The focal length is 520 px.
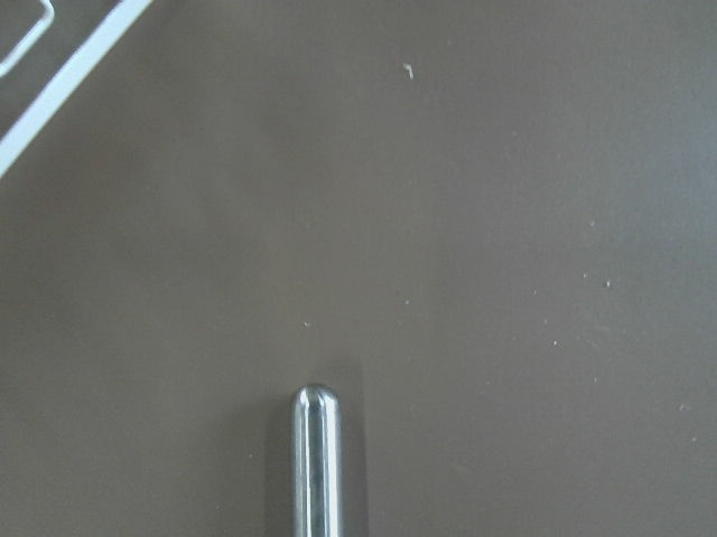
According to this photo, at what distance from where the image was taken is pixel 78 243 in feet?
0.824

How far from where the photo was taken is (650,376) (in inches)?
10.49

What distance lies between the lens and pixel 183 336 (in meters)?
0.252

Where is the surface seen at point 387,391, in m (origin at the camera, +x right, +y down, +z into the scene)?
(0.014, 0.059, 0.257)

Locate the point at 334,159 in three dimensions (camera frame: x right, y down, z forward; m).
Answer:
(-0.012, -0.057, 0.262)

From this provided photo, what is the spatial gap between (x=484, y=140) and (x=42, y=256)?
226 millimetres

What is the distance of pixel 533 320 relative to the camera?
0.866 ft

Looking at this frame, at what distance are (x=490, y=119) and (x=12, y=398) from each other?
270mm

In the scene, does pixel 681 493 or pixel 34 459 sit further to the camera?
pixel 681 493

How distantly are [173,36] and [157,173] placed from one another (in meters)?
0.070

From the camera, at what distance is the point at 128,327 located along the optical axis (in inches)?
9.85

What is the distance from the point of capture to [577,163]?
27.1 cm

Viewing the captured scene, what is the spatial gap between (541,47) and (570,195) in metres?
0.080

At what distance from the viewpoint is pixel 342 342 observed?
25.7cm

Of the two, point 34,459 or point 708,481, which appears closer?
point 34,459

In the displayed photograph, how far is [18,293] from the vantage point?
0.813ft

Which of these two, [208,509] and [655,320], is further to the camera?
[655,320]

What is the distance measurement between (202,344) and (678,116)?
0.898 ft

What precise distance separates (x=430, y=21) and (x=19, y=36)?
8.05 inches

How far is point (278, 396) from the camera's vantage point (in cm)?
25.3

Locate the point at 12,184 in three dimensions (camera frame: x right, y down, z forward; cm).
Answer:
(-16.7, -4.2, 25.1)
